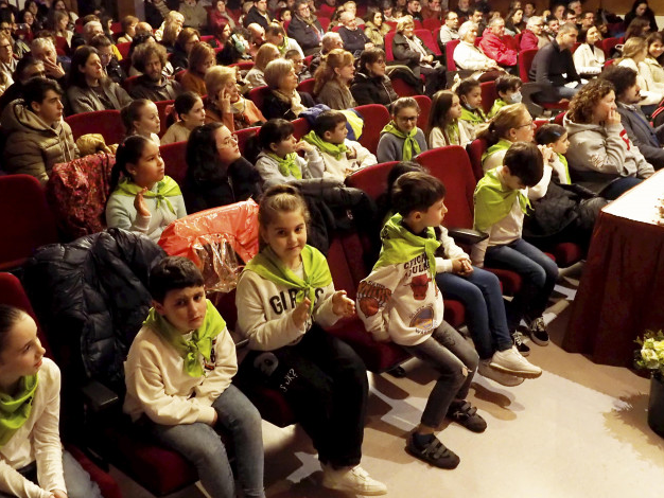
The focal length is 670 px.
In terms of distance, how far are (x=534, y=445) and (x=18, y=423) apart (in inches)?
73.1

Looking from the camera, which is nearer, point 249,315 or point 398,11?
point 249,315

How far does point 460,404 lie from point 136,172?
1616mm

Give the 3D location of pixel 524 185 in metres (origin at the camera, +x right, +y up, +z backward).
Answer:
(0.87, 0.29, -3.07)

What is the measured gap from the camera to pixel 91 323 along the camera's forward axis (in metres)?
2.04

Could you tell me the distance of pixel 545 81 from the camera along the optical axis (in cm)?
675

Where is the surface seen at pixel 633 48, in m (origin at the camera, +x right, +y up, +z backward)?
(2.58, 1.72, -5.88)

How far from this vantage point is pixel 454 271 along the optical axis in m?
2.79

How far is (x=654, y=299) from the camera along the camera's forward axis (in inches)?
119

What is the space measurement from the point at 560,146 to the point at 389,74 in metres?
2.72

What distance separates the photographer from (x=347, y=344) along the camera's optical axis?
2.36 meters

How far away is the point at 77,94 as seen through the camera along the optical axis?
433 centimetres

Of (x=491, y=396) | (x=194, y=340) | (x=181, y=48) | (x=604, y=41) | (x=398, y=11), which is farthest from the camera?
(x=398, y=11)

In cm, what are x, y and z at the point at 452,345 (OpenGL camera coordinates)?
(46, -37, -258)

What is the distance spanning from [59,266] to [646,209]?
2532mm

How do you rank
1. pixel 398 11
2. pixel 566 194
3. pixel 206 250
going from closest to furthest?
1. pixel 206 250
2. pixel 566 194
3. pixel 398 11

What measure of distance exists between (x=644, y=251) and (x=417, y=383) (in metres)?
1.14

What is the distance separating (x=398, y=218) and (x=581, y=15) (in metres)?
10.3

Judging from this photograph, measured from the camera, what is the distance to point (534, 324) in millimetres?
3354

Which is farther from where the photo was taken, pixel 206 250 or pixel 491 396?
pixel 491 396

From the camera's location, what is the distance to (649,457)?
257 cm

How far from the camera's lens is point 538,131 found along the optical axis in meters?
3.67

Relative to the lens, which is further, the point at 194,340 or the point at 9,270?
the point at 9,270
